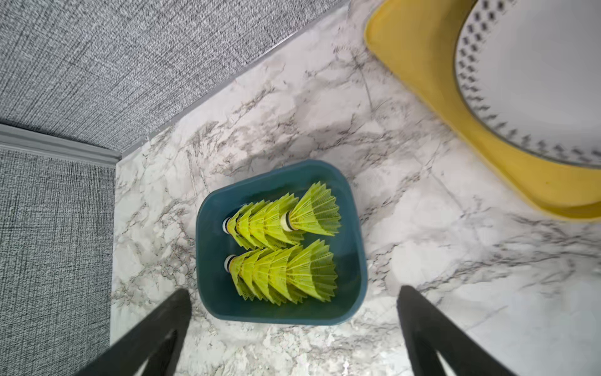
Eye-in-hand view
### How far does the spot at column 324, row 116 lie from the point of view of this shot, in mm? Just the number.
321

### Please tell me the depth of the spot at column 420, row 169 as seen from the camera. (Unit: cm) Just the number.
25.0

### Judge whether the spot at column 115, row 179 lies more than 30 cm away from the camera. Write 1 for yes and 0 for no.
1

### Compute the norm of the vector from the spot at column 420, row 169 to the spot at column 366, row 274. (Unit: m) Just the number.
0.134

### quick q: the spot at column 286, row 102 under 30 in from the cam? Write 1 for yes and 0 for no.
1

